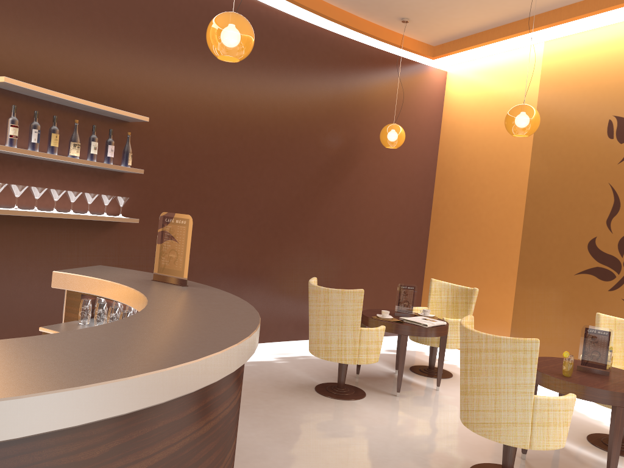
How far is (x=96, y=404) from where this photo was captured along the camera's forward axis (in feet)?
4.43

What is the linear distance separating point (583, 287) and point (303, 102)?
362 cm

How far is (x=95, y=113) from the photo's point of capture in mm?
4428

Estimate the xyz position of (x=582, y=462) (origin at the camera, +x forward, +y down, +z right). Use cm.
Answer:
(396, 168, 199)

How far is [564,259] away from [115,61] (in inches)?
191

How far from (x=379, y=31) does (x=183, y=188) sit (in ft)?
10.4

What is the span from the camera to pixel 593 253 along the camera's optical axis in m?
5.51

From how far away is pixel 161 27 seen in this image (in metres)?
4.90

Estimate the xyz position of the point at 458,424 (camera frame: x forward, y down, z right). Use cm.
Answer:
(449, 158, 122)

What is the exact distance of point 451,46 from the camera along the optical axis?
6844mm

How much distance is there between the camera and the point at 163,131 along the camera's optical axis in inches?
198

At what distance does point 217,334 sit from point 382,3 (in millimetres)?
5010

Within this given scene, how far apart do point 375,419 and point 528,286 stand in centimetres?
276

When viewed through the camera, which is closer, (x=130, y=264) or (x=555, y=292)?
(x=130, y=264)

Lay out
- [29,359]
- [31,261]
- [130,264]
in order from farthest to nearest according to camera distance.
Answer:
1. [130,264]
2. [31,261]
3. [29,359]

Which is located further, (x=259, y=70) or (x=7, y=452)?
(x=259, y=70)

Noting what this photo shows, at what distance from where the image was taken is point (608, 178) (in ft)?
17.8

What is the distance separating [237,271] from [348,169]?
6.41 feet

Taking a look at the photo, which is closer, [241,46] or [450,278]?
[241,46]

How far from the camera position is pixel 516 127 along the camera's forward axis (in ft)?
15.5

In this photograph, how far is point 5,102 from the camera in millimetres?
3804

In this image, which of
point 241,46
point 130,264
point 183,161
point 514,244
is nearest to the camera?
point 241,46

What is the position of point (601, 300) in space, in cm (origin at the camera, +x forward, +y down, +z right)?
(540, 67, 290)
